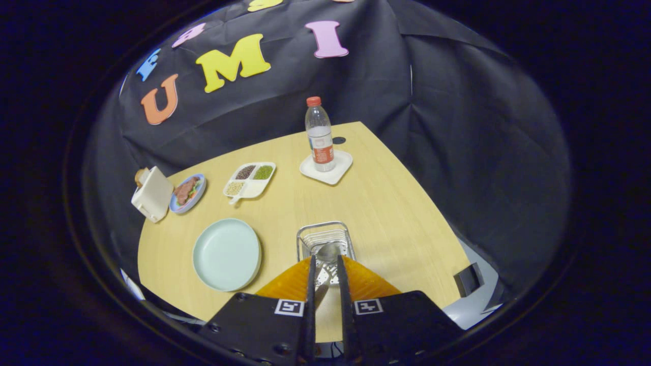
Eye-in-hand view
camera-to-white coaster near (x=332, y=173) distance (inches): 17
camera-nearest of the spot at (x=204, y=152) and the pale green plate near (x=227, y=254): pale green plate near (x=227, y=254)
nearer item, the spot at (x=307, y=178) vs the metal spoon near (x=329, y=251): metal spoon near (x=329, y=251)
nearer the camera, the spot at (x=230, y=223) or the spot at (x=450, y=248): spot at (x=450, y=248)
